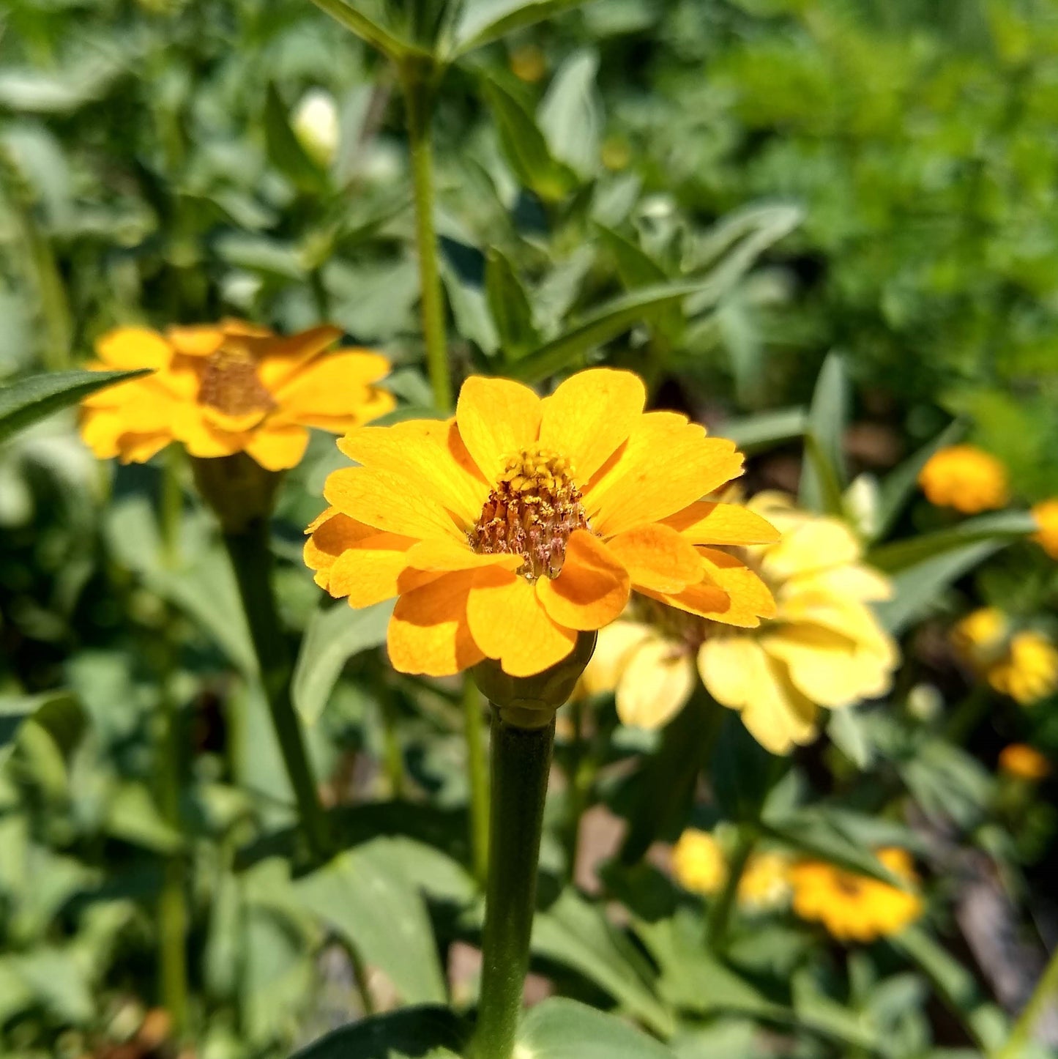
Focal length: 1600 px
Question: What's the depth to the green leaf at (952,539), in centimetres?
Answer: 24.0 centimetres

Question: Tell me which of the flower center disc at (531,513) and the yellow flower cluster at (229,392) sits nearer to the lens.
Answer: The flower center disc

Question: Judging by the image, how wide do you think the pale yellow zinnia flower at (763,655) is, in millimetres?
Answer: 45 millimetres

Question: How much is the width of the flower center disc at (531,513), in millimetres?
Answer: 12 millimetres

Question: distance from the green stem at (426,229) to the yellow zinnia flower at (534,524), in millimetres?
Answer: 53 millimetres

